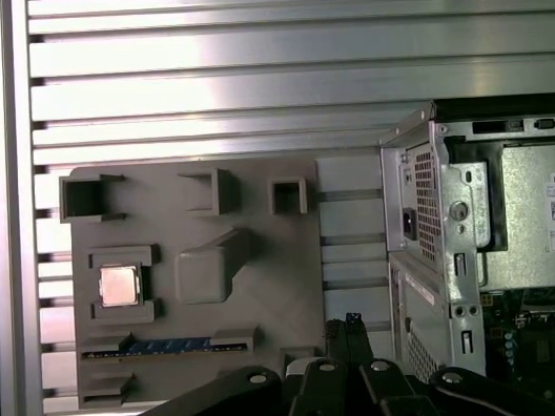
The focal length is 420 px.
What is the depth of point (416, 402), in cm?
8.9
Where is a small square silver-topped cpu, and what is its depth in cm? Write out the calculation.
Pixel: (118, 279)
Endpoints: (99, 286), (140, 286)
Apparent span = 140 - 99 = 41 px
Physical span ~ 3.4 cm
Distance from the camera = focal length * physical span / apparent span = 420 * 3.4 / 41 = 34.8 cm
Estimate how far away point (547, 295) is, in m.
0.359
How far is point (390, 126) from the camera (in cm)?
38.1
